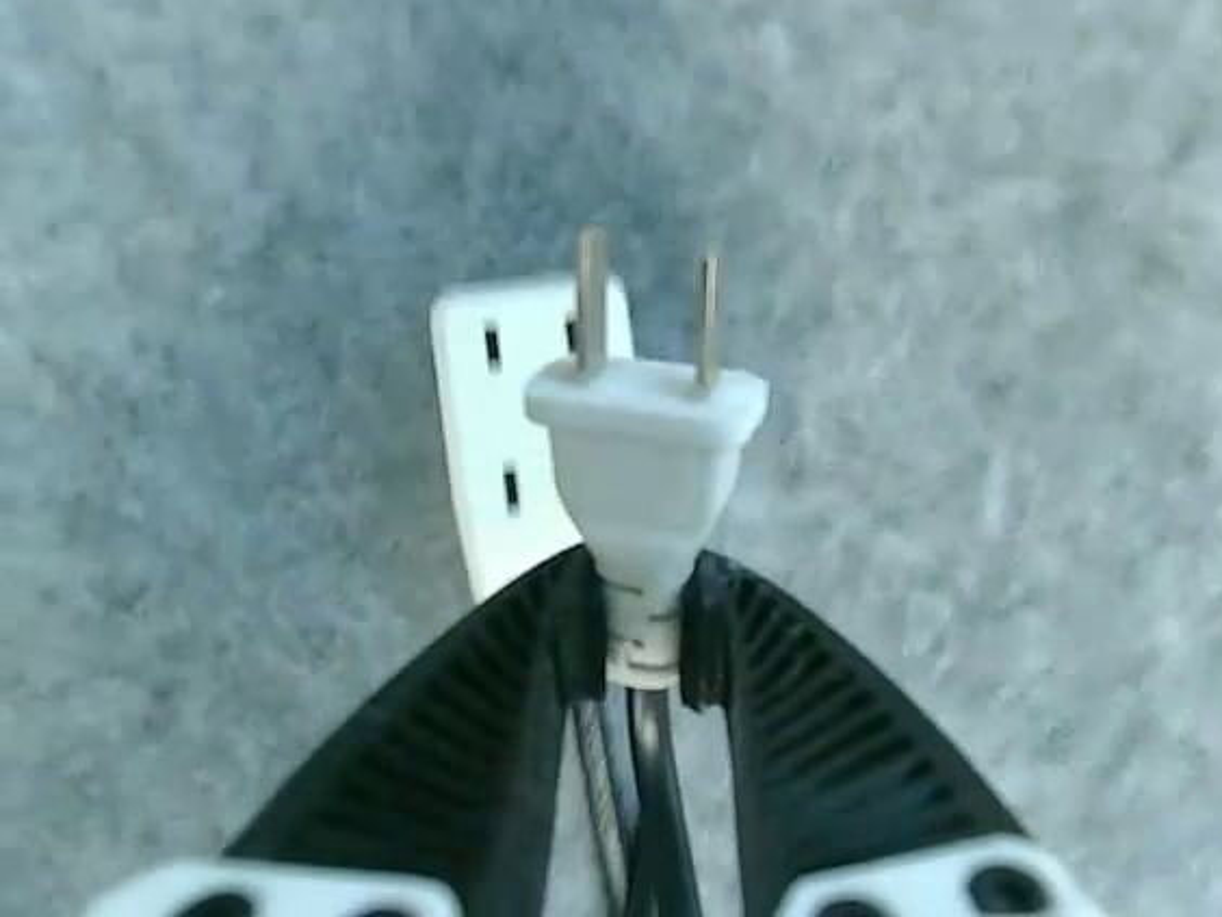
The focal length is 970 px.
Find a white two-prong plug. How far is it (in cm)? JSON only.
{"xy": [646, 434], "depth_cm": 10.5}
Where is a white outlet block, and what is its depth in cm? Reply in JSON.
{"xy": [503, 330], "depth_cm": 14.6}
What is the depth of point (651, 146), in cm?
16.4
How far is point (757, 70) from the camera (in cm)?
16.8
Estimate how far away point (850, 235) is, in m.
0.167
